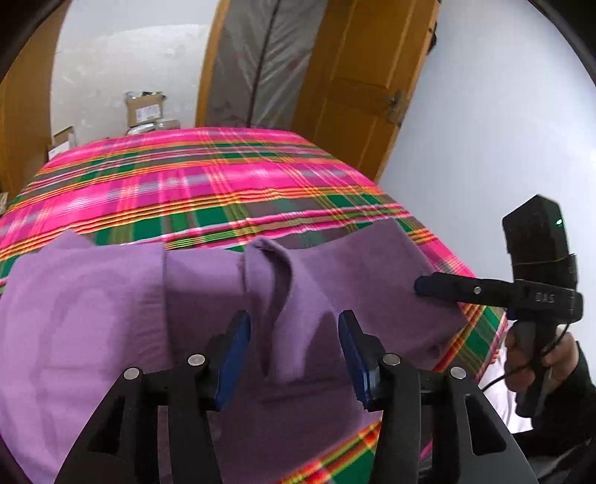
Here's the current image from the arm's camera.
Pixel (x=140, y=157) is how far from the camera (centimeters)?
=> About 33.5 centimeters from the camera.
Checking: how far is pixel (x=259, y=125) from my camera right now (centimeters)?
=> Estimated at 161.6 centimeters.
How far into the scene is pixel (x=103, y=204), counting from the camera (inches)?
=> Maybe 8.6 inches.
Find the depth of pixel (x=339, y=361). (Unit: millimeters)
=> Maybe 132 millimeters.
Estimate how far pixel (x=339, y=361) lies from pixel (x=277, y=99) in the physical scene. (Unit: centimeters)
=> I'd say 191.4 centimeters.
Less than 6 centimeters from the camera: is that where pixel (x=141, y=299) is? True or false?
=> False.
